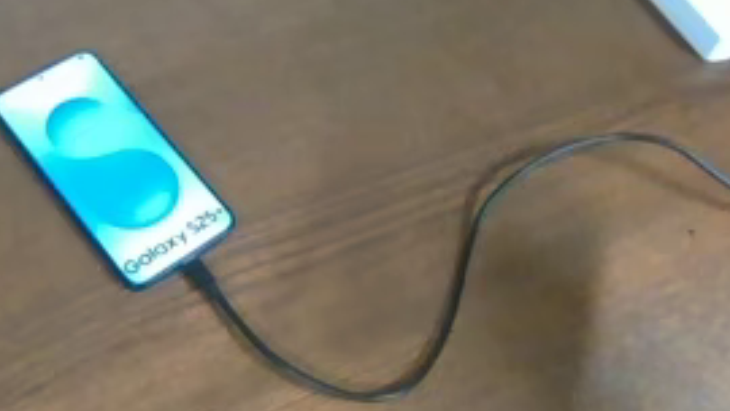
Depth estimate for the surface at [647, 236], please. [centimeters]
58.6 cm

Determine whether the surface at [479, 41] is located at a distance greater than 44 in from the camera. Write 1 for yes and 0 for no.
0

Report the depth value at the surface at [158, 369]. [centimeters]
46.1 cm

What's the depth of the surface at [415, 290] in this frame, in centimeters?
52.5 cm

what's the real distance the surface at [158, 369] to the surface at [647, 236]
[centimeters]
32.0 cm

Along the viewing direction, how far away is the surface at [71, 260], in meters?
0.481 m

